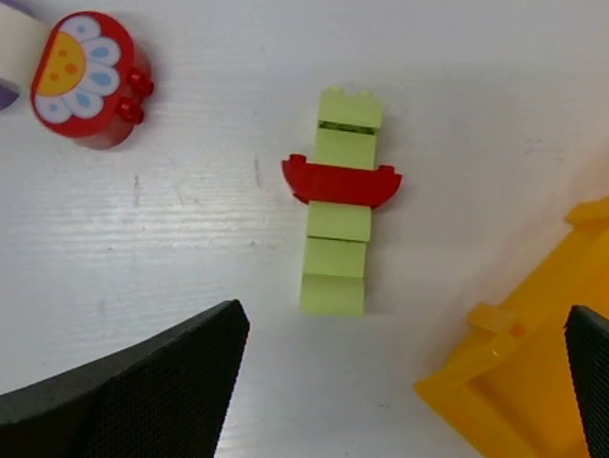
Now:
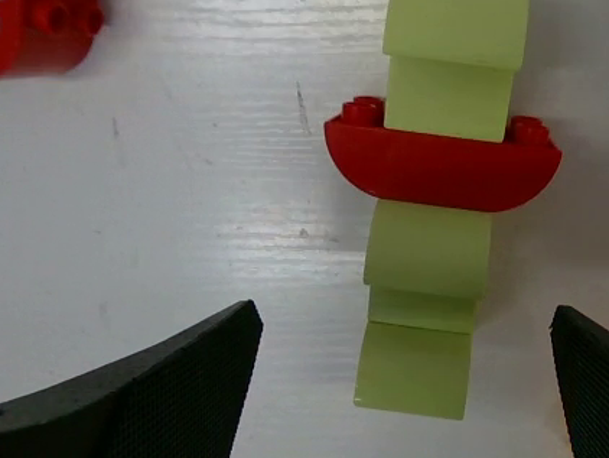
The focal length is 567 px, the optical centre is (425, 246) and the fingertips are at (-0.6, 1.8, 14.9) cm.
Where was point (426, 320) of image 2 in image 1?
[338, 270]
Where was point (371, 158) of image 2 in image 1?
[307, 179]
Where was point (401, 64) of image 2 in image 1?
[323, 132]
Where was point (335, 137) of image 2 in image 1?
[288, 169]
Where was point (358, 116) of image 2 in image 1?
[298, 160]
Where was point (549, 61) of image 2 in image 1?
[391, 146]
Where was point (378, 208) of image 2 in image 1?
[310, 207]
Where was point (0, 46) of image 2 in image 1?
[99, 119]
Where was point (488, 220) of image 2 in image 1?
[369, 210]
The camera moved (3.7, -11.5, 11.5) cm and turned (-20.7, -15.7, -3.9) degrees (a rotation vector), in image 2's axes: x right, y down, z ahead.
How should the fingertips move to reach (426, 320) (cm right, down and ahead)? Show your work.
Match in image 1: (338, 270)
Lens distortion: small
Corrected for the turn = (338, 270) rotated by (20.7, 15.7, 3.9) degrees = (501, 57)
Parallax in y = 57 - 320 = -263 px
Pixels from centre = 57 - 246 = -189 px
Depth = (focal length * move down - pixels from centre * move ahead) / parallax = (567 * (-11.5) - (-189) * 11.5) / (-263) = (-6520.5 - (-2173.5)) / (-263) = -4347 / (-263) = 16.5 cm
Right of the camera = (x - centre x) * depth / focal length = (426 - 425) * 16.5 / 567 = 0.0 cm
Down from the camera = (y - centre y) * depth / focal length = (320 - 246) * 16.5 / 567 = 2.2 cm
Offset = (right, down, depth) - fingertips = (0.0, 2.2, 16.5) - (-0.6, 1.8, 14.9) = (0.6, 0.4, 1.6) cm
Between the fingers? maybe
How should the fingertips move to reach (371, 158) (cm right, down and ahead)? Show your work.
Match in image 1: (307, 179)
Lens distortion: small
Corrected for the turn = (307, 179) rotated by (20.7, 15.7, 3.9) degrees = (474, -49)
Parallax in y = -49 - 158 = -207 px
Pixels from centre = -49 - 246 = -295 px
Depth = (focal length * move down - pixels from centre * move ahead) / parallax = (567 * (-11.5) - (-295) * 11.5) / (-207) = (-6520.5 - (-3392.5)) / (-207) = -3128 / (-207) = 15.1 cm
Right of the camera = (x - centre x) * depth / focal length = (371 - 425) * 15.1 / 567 = -1.4 cm
Down from the camera = (y - centre y) * depth / focal length = (158 - 246) * 15.1 / 567 = -2.3 cm
Offset = (right, down, depth) - fingertips = (-1.4, -2.3, 15.1) - (-0.6, 1.8, 14.9) = (-0.8, -4.1, 0.2) cm
Between the fingers? no
